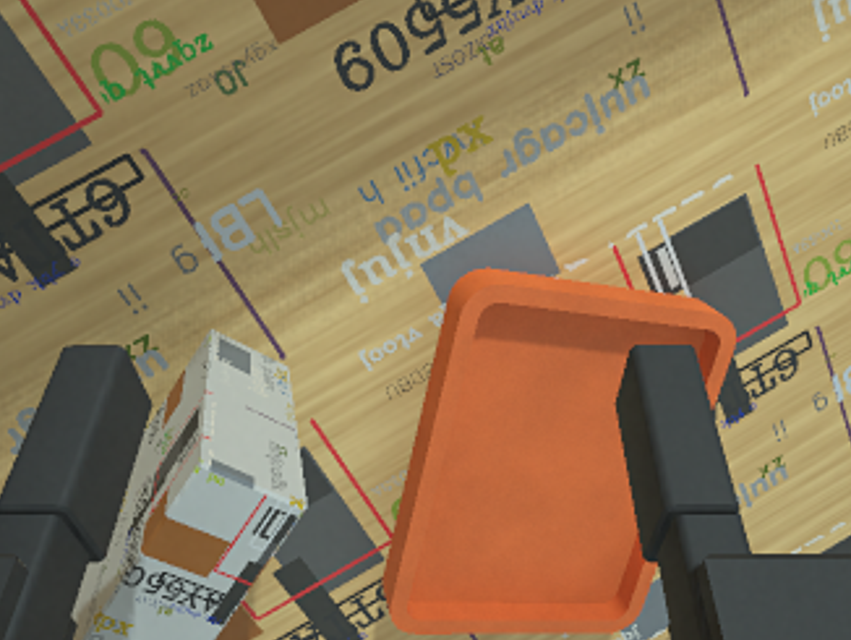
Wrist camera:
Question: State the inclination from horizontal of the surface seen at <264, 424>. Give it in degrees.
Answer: 90 deg

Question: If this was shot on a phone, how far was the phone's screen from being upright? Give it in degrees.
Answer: 64 deg

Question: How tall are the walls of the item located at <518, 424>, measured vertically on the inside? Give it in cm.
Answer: 0.9 cm

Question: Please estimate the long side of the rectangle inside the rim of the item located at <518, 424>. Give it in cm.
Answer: 11.5 cm

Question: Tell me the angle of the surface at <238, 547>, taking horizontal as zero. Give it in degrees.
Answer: 0 deg

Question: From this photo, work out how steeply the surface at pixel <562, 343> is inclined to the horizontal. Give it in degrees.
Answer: 0 deg

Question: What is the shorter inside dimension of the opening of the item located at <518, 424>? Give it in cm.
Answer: 8.3 cm

